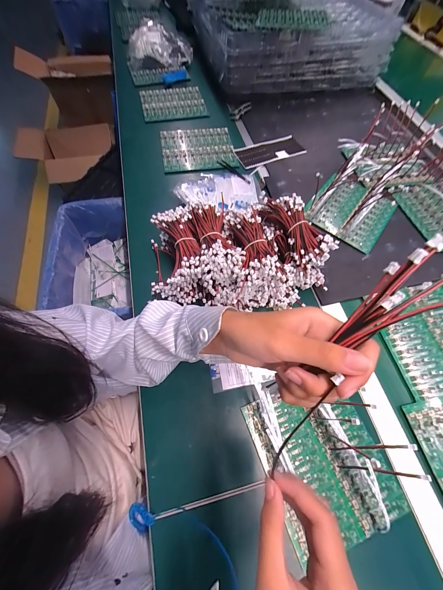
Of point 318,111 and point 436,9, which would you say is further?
point 436,9

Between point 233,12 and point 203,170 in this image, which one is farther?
point 233,12

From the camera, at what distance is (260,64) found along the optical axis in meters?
0.684

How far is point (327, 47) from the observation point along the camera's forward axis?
675 millimetres

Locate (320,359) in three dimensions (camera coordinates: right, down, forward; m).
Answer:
(0.065, 0.042, 0.150)

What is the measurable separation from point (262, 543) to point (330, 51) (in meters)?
1.079

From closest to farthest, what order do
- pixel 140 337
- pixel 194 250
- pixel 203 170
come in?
pixel 140 337
pixel 194 250
pixel 203 170

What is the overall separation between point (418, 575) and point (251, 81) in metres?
1.111

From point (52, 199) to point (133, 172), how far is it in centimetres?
101.3

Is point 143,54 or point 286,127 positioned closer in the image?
point 286,127

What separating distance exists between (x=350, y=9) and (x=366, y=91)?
0.288 meters

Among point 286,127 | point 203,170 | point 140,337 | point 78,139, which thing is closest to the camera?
point 140,337

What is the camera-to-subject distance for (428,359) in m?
0.403

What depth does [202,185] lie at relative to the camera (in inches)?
22.17

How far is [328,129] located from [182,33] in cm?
85.7

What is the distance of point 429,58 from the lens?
3.466 ft

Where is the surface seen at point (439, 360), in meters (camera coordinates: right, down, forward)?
(0.382, 0.115, 0.402)

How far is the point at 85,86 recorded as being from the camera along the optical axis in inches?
46.48

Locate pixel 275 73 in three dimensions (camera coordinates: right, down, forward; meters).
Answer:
(0.162, -0.670, 0.691)

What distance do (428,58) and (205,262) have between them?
158.3 cm

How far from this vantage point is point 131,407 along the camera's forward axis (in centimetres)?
47.2

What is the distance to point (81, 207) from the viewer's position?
733 millimetres

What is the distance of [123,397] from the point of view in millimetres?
480
